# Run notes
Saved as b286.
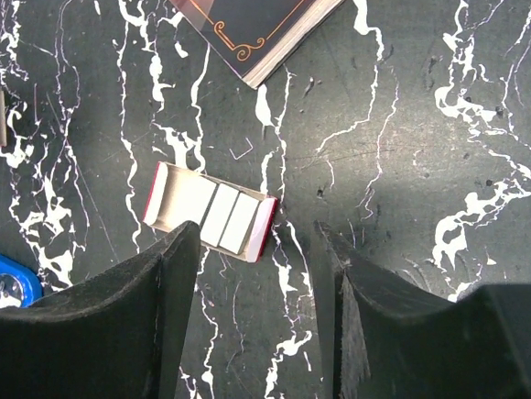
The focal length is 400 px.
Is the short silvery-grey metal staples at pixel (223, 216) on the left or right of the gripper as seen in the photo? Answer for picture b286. Going by the photo, left.
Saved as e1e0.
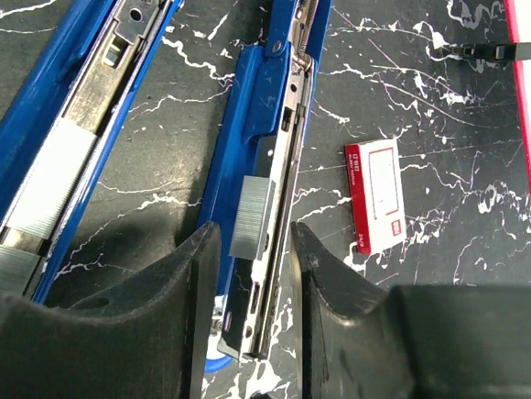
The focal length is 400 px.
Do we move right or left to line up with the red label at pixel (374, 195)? I'd say right.
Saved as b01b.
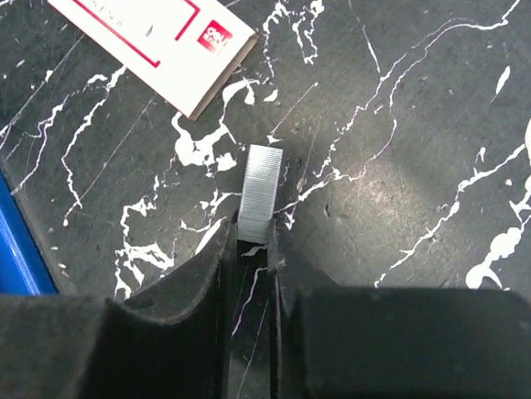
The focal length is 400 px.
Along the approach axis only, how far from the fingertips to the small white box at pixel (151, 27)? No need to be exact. Roughly 2 in.
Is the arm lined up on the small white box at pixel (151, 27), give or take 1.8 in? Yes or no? No
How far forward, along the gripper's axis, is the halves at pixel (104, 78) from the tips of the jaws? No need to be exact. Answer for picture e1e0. Estimated 1 in.
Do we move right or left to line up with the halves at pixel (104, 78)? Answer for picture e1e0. Left, no doubt.
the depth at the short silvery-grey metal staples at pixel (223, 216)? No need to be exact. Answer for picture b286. 9 in.
